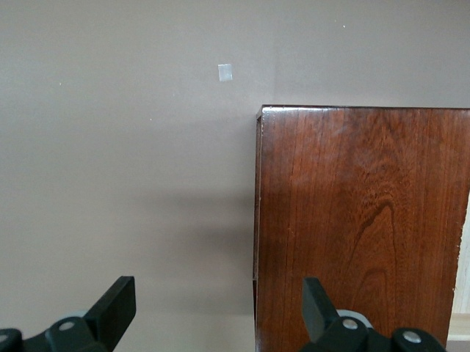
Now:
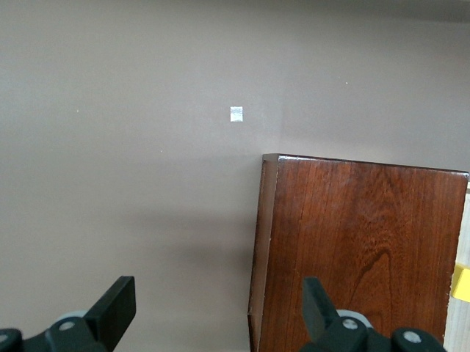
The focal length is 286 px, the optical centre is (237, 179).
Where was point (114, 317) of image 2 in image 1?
on the gripper
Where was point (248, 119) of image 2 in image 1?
[238, 77]
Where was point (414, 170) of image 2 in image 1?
[417, 112]
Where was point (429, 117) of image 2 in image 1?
[440, 57]
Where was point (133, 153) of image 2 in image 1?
[122, 124]
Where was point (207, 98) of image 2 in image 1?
[192, 58]
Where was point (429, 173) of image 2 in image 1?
[434, 113]
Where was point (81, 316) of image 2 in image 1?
on the gripper
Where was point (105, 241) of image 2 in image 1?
[104, 216]
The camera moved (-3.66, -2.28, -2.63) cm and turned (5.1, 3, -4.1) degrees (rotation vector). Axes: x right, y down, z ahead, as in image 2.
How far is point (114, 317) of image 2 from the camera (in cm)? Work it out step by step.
Match in image 1: it moves with the camera, so can't triangulate
Estimated depth ≈ 12.7 cm
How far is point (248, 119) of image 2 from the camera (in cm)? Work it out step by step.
Match in image 1: (238, 77)
Lens distortion: small
Without the rotation = (238, 77) rotated by (-5.1, -3, 4.1) degrees = (229, 105)
Disparity in x = 229 - 248 = -19 px
Pixels from centre = 229 - 237 = -8 px
Depth = (focal length * move right - pixels from centre * move ahead) / disparity = (286 * (-3.66) - (-8) * (-2.63)) / (-19) = (-1046.76 - 21.04) / (-19) = -1067.8 / (-19) = 56.2 cm
